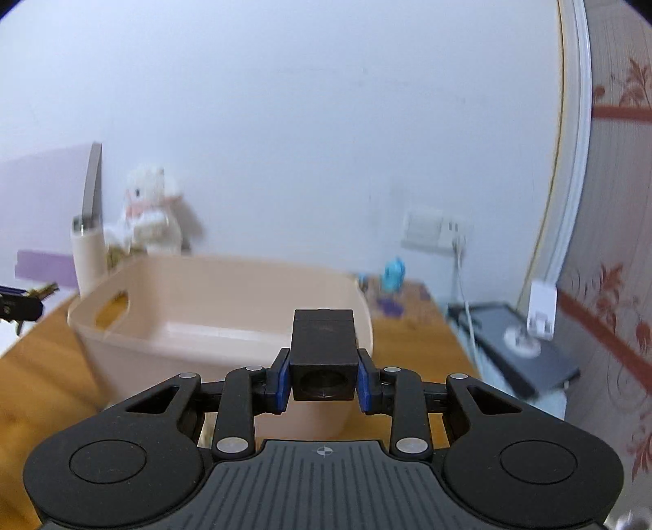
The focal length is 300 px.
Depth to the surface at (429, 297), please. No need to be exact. Approximately 64 cm.
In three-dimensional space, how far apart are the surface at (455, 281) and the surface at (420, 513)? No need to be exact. Approximately 76 cm.
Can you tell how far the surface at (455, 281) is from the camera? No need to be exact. Approximately 72 cm.
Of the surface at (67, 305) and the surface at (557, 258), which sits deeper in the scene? The surface at (557, 258).
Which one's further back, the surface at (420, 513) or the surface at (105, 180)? The surface at (105, 180).
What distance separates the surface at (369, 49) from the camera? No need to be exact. Approximately 50 cm.
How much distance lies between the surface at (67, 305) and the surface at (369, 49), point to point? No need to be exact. Approximately 79 cm.
